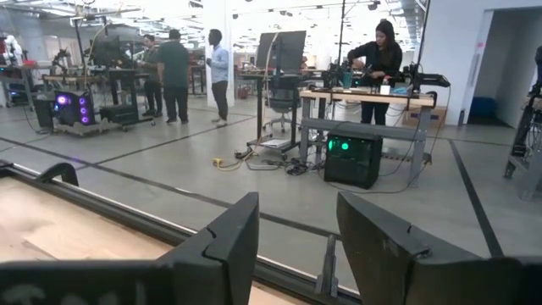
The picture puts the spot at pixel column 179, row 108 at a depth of 474 cm.
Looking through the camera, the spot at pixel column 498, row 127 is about 523 cm away.
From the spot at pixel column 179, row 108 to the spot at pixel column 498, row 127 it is 599 cm.
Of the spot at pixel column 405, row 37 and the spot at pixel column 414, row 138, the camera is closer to the spot at pixel column 414, row 138.
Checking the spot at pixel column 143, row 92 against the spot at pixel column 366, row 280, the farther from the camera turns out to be the spot at pixel column 143, row 92.
